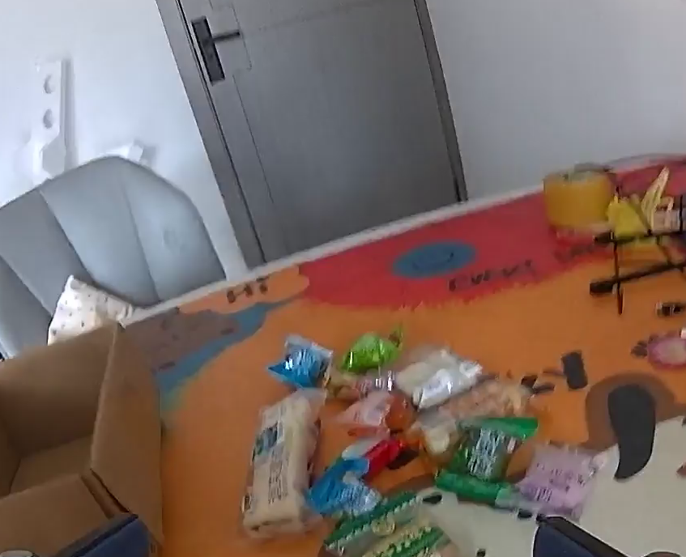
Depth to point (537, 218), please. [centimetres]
I'd say 70.2 cm.

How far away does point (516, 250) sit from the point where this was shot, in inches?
Maybe 25.2 in.

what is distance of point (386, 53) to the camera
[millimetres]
I'd say 2067 mm.

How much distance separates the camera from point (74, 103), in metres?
It's 1.896 m away.

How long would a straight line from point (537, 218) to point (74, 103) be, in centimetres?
About 174.8 cm.

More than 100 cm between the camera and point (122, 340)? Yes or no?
no

